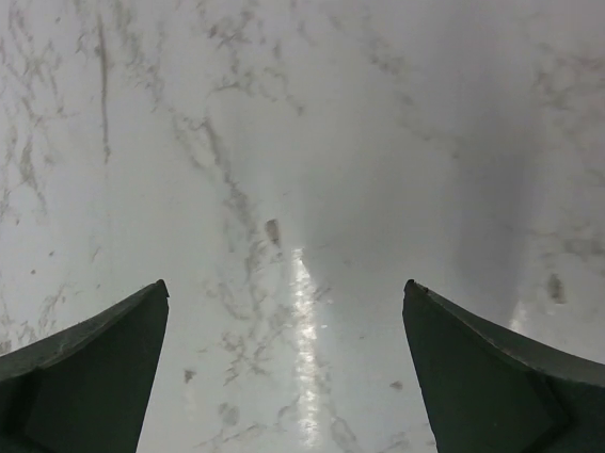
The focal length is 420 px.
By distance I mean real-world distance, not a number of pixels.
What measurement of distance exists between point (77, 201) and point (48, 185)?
2.8cm

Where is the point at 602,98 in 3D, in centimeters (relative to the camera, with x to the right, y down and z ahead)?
(11.6, -5.0, 16.5)

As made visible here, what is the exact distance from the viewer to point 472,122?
0.181m

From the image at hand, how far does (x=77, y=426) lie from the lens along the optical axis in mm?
84

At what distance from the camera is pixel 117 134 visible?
249 mm

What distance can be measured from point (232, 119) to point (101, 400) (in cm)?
16.0

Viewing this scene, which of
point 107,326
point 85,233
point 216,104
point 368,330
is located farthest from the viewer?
point 85,233

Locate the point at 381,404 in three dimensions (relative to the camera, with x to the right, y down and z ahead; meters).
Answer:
(0.038, 0.086, 0.200)

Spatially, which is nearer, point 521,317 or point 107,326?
point 107,326

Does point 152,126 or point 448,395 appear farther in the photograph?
point 152,126

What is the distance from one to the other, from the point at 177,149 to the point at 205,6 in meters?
0.078

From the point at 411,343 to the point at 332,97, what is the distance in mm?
120

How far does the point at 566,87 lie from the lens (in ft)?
0.555

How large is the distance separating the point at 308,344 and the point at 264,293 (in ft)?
0.115

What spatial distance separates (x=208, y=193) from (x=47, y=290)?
14.5 centimetres

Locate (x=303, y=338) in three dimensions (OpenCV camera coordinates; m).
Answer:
(0.000, 0.057, 0.212)

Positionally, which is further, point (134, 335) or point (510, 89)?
point (510, 89)

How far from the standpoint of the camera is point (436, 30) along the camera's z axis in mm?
185

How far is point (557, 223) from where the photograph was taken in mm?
172

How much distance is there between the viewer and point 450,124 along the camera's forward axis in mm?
184

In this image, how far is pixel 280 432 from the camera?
219mm

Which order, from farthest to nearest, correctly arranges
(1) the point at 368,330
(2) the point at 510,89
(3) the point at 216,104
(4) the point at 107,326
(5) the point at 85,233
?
(5) the point at 85,233 > (3) the point at 216,104 > (1) the point at 368,330 > (2) the point at 510,89 > (4) the point at 107,326

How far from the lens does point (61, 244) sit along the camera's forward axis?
10.62 inches
